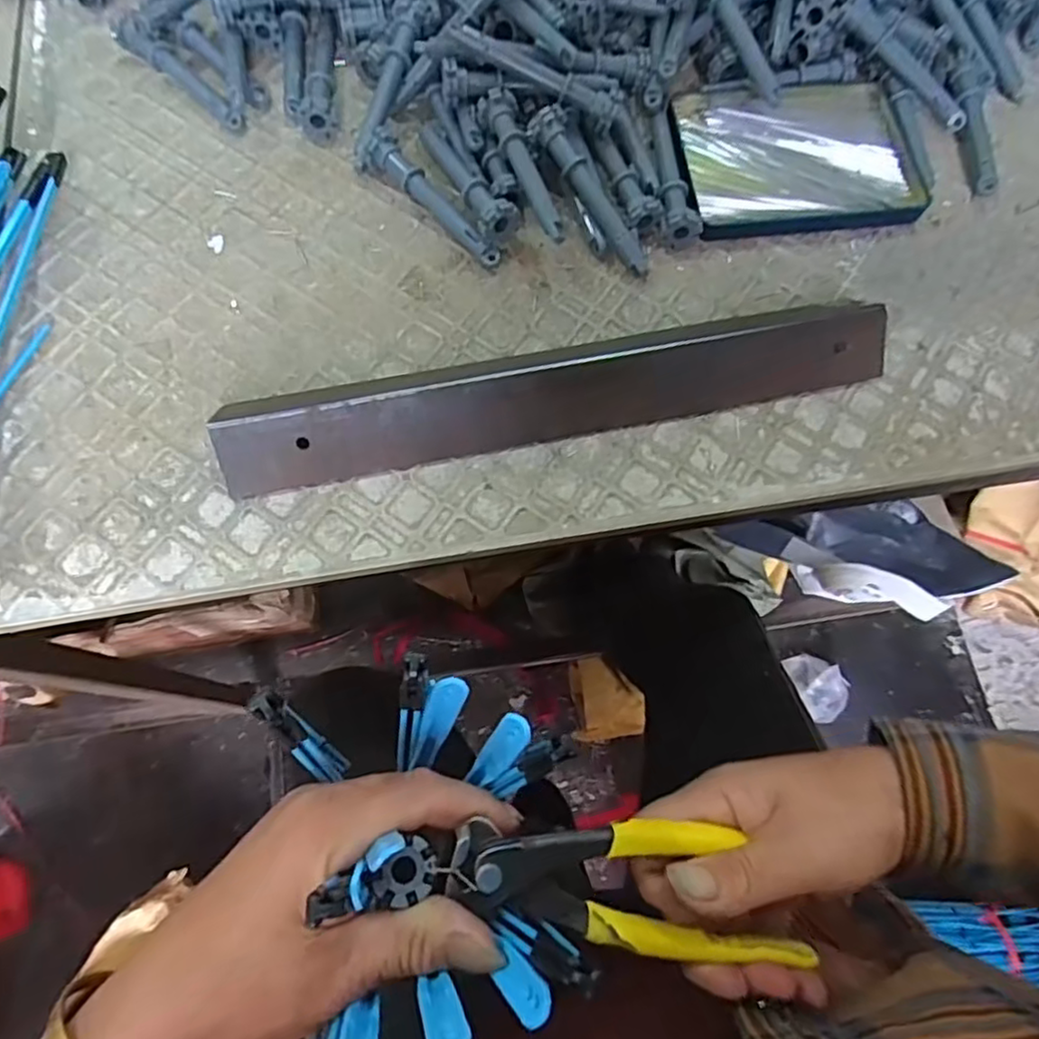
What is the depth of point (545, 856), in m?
0.241
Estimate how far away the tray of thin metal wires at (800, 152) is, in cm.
37.3
